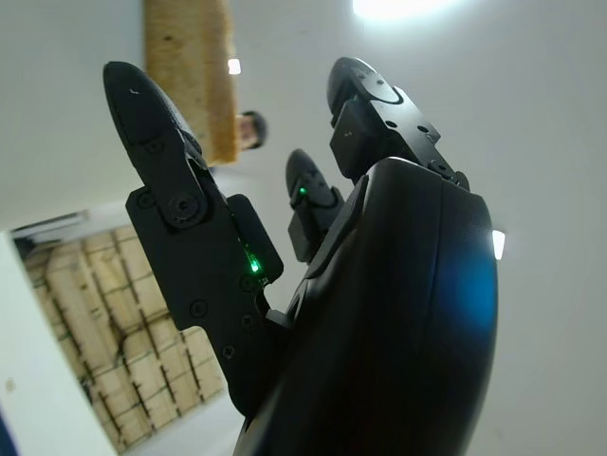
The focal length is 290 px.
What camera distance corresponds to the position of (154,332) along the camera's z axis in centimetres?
323.0

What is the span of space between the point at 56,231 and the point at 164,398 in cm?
216.2

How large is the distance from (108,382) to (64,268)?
123.6 cm

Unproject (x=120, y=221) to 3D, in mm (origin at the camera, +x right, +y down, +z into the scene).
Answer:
(-2017, -31, 3300)

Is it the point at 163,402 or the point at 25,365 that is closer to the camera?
the point at 25,365

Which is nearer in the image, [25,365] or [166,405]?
[25,365]

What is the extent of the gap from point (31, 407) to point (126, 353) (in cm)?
320.6

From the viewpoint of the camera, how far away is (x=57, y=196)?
18.3 centimetres

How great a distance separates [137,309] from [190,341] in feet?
2.341

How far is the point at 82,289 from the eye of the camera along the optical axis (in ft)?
8.212

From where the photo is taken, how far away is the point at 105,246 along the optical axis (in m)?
2.960

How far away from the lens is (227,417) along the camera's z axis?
3548 millimetres

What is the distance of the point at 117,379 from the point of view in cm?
281.8

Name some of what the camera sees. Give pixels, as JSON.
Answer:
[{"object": "bread", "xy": [191, 77]}]

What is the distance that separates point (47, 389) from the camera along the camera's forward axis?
1.195 feet

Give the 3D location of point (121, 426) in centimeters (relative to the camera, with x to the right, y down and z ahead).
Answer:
(-180.9, 209.9, 293.4)

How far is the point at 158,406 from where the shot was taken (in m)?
3.157
